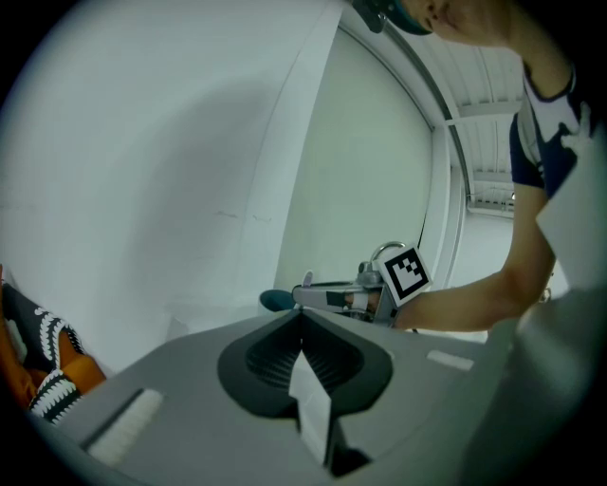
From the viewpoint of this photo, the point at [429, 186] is 112.1cm away.
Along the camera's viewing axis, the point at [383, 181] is 74.6cm out.
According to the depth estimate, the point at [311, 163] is 51.0cm from the camera.
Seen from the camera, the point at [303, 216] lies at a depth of 53.7cm.
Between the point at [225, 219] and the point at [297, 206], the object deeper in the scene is the point at [297, 206].
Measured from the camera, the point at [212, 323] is 28.0cm away.
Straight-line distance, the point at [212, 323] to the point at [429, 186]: 188.0cm.
